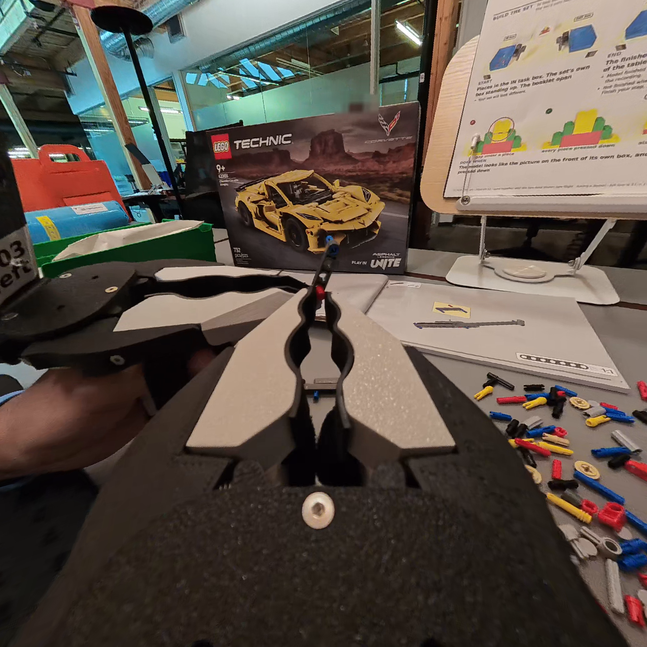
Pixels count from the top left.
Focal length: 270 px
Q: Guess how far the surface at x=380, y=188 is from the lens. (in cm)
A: I'd say 46.0 cm.
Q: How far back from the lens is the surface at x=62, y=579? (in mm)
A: 45 mm, roughly.
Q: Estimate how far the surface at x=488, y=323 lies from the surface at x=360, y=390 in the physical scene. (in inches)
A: ~13.3 in
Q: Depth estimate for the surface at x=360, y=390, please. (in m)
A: Around 0.079 m.
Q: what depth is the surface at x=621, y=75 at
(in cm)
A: Estimated at 30.8 cm.
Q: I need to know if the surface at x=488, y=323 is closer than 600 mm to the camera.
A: Yes.
